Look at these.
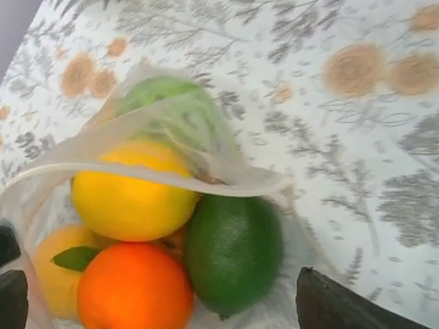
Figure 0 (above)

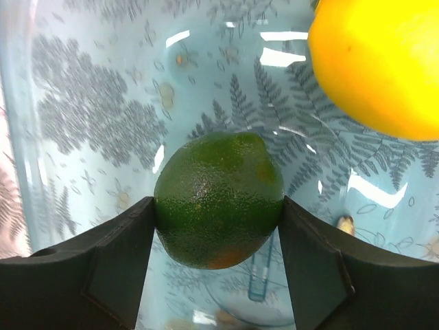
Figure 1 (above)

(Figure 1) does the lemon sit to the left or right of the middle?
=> right
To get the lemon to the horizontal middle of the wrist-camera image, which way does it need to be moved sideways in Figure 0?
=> right
